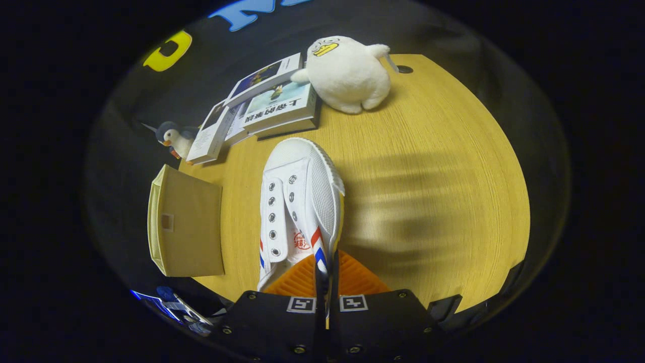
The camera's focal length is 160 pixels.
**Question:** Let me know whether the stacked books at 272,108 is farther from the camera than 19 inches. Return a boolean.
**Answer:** False

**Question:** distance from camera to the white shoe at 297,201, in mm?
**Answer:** 130

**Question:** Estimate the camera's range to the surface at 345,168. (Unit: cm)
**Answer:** 27.8

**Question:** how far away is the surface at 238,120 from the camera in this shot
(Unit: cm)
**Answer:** 40.9

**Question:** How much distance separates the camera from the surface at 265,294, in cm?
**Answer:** 6.5

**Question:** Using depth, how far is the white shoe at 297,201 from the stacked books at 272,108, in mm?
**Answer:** 272

